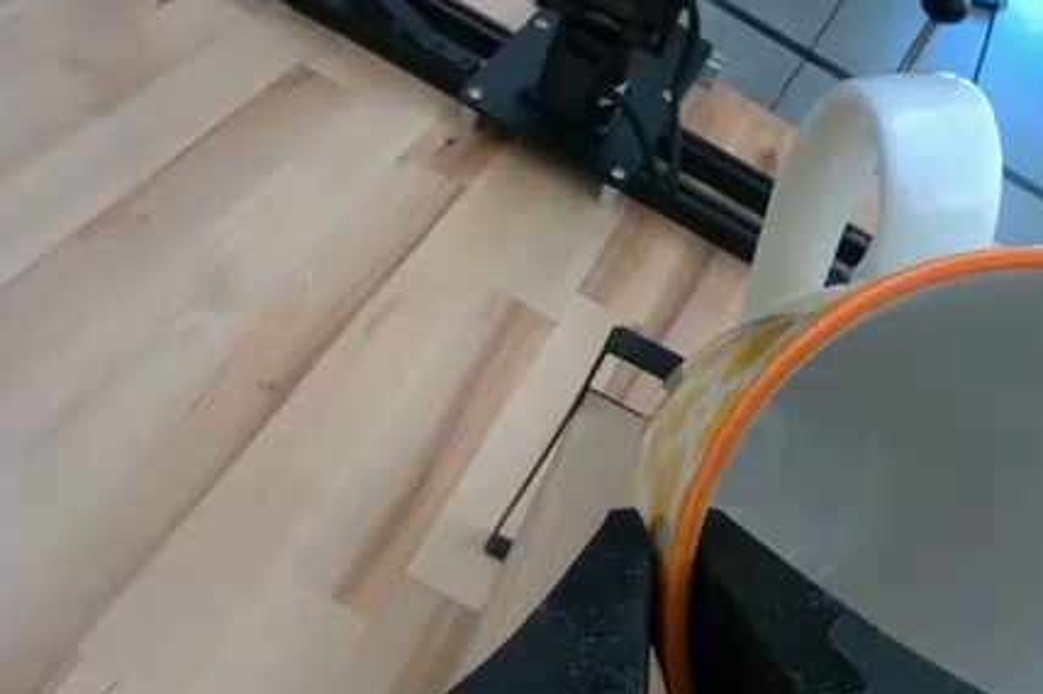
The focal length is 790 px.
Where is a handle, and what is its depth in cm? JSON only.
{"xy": [905, 130], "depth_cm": 10.9}
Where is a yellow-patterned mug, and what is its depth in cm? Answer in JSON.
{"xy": [997, 427], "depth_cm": 12.8}
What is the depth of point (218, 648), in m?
0.320
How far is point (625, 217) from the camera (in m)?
0.539
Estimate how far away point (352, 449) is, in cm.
38.6
